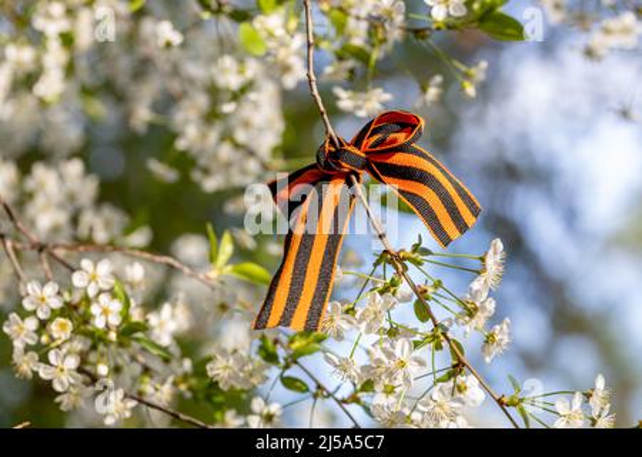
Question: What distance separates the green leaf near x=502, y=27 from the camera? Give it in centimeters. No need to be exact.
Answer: approximately 78 centimeters

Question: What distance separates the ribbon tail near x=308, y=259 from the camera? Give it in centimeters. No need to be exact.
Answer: approximately 67 centimeters

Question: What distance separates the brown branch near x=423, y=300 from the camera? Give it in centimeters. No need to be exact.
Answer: approximately 63 centimeters

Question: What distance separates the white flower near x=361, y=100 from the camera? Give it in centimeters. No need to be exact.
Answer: approximately 82 centimeters

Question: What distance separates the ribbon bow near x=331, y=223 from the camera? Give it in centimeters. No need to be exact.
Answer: approximately 68 centimeters

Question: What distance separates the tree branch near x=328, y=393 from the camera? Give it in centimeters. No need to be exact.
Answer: approximately 74 centimeters

